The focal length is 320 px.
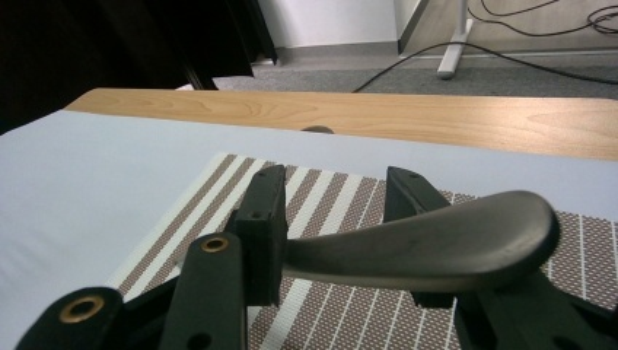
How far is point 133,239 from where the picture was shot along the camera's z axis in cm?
25.8

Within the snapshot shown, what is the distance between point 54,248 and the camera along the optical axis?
11.01 inches

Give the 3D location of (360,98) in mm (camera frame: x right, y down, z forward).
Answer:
(57, -83, 347)

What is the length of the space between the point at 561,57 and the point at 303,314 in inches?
63.12

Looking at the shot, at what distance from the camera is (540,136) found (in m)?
0.24

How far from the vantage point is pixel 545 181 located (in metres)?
0.19

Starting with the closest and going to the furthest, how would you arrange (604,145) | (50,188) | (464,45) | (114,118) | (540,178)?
(540,178)
(604,145)
(50,188)
(114,118)
(464,45)

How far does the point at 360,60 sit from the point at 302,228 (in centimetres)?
165.3

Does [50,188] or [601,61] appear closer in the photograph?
[50,188]

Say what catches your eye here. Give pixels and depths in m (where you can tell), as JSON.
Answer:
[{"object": "table", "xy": [454, 120], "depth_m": 0.284}, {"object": "knife", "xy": [424, 248]}, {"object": "placemat", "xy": [350, 219], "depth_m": 0.213}]

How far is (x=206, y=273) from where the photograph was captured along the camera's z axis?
6.2cm

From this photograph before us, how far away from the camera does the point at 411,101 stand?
0.32 metres

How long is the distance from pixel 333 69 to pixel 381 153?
1586mm

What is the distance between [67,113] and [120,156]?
245mm

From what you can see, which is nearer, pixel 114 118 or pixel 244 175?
pixel 244 175

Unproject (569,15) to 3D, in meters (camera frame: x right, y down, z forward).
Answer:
(1.208, -0.739, 1.460)

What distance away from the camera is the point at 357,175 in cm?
23.9

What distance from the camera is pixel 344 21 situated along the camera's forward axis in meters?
1.64
